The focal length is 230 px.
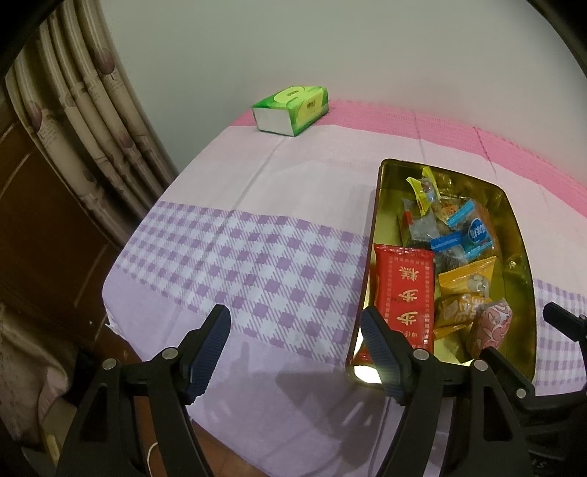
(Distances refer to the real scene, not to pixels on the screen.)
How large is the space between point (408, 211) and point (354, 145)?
0.187 meters

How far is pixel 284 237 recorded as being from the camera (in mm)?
255

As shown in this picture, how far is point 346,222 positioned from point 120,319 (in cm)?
32.7

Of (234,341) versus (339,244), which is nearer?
(234,341)

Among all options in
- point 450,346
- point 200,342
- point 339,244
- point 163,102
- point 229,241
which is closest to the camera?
point 200,342

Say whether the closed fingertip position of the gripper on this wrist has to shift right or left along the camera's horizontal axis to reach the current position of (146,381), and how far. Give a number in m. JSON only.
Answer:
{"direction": "left", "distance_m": 0.054}

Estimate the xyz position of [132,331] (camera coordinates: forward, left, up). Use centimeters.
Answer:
(21.8, 20.5, -10.6)

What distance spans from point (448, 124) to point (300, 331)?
1.717 ft

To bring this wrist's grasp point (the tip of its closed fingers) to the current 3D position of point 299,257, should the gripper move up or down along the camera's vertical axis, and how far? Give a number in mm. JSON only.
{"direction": "up", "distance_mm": 25}

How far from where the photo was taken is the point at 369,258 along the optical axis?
0.576 ft

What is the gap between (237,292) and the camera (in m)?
0.227

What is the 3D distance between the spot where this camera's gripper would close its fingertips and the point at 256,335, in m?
0.089

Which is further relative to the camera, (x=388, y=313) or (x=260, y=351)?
(x=260, y=351)

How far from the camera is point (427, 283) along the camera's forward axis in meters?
0.174

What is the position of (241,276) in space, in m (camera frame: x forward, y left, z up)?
(0.237, 0.057, -0.031)

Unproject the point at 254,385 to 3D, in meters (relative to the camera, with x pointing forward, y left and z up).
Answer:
(0.172, 0.036, -0.122)

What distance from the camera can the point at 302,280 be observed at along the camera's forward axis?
0.738ft

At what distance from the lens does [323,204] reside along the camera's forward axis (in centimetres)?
27.8

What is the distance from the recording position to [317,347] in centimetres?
18.6

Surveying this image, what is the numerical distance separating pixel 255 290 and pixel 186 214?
0.181 meters

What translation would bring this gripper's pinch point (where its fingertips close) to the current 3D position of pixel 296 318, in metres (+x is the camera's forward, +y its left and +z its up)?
(0.073, -0.003, -0.030)

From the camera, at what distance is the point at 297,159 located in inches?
13.53

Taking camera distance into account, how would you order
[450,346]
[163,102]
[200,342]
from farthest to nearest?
[163,102]
[450,346]
[200,342]

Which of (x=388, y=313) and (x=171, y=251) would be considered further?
(x=171, y=251)

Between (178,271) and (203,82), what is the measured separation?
617 millimetres

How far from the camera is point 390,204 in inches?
10.29

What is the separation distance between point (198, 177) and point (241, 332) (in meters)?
0.292
